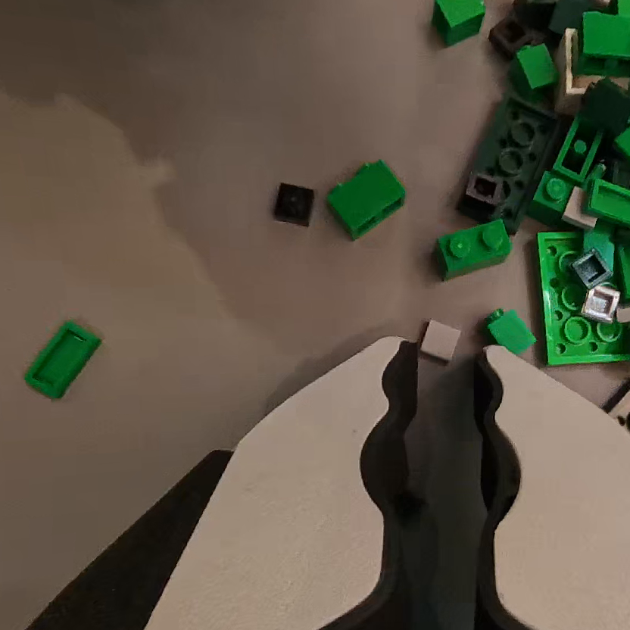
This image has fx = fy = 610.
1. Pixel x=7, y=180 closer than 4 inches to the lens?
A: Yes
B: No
B
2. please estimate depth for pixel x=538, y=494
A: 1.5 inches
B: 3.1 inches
B
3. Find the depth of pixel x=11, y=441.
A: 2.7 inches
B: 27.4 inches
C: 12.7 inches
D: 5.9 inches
D
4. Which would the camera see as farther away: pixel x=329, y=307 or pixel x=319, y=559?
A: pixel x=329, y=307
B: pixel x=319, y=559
A
